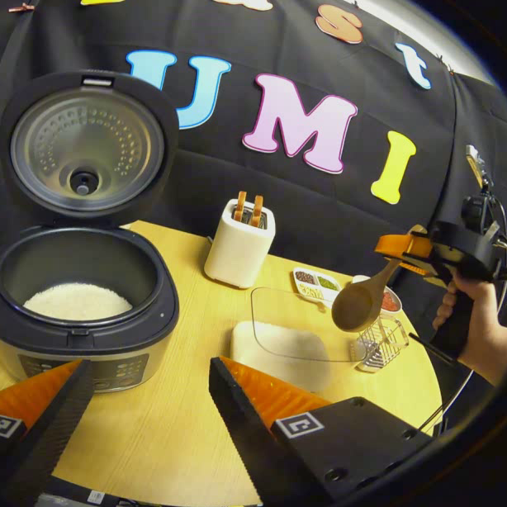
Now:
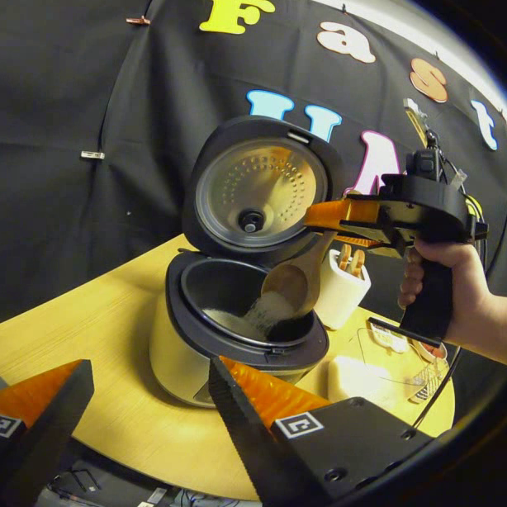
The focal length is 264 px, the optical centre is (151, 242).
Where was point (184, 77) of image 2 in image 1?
[62, 51]
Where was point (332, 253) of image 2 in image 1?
[229, 204]
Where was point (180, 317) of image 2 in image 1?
out of view
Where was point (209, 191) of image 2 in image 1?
[27, 158]
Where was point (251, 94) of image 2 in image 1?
[131, 55]
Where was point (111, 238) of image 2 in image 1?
[13, 224]
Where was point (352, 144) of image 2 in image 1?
[245, 88]
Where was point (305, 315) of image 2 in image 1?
[151, 281]
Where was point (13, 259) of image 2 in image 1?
out of view
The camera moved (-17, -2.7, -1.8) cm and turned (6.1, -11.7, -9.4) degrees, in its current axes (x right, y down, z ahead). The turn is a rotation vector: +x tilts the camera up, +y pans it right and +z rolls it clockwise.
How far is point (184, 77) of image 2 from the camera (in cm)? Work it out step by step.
In image 1: (62, 51)
Lens distortion: too large to triangulate
Estimated depth ≈ 80.5 cm
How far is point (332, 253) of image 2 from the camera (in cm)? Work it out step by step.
In image 1: (229, 204)
Lens distortion: too large to triangulate
Estimated depth ≈ 62.0 cm
